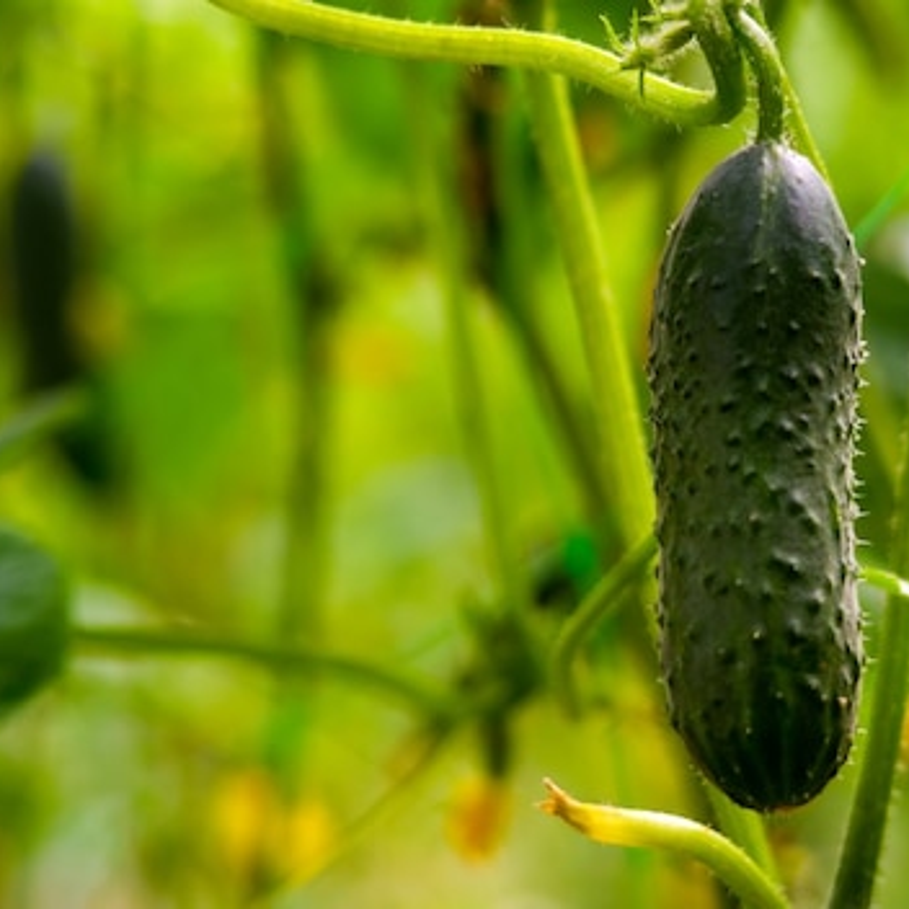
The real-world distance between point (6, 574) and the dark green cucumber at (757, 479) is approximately 33.5 centimeters.
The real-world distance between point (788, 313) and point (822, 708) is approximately 6.7 centimeters.
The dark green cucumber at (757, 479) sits 50.4 centimeters from the camera.
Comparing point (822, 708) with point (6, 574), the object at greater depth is point (6, 574).
